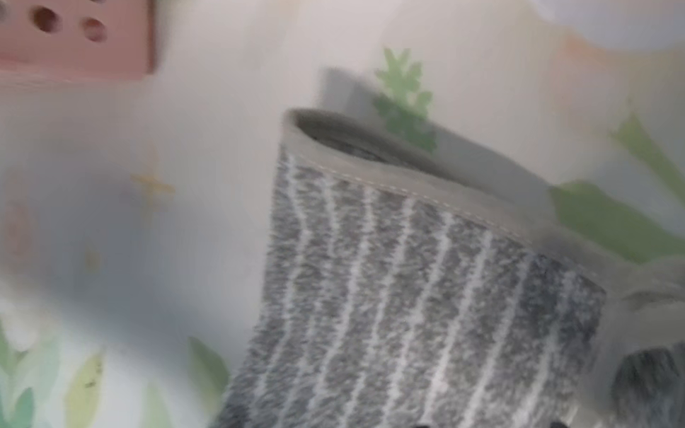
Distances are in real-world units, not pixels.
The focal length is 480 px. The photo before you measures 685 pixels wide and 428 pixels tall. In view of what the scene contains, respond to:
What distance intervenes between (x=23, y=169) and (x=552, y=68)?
0.31 meters

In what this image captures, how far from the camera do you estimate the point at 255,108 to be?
0.630ft

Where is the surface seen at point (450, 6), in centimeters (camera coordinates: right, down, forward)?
(3.1, -5.7, 13.2)

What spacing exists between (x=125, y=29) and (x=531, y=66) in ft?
0.56

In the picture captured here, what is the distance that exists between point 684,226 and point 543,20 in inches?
2.38

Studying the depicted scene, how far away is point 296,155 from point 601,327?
102 mm

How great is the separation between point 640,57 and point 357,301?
0.10 meters

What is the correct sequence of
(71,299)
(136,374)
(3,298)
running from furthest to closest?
(3,298) → (71,299) → (136,374)

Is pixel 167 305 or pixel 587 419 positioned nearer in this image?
pixel 587 419

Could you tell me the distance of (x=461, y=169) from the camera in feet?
0.44

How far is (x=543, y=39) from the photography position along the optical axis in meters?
0.12

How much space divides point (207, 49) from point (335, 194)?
0.303ft

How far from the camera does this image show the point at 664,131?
0.10 meters

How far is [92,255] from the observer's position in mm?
281

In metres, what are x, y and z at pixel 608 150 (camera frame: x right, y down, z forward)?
(0.066, -0.014, 0.107)

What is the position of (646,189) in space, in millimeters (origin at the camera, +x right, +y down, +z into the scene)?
(73, -5, 101)

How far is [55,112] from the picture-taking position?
11.63 inches

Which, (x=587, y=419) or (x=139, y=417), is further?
(x=139, y=417)

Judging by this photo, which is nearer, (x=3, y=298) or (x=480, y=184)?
(x=480, y=184)

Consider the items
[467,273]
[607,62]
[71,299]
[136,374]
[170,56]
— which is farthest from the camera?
[71,299]

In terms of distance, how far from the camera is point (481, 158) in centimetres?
13.0

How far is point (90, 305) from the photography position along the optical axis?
287 mm

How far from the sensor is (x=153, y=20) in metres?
0.23
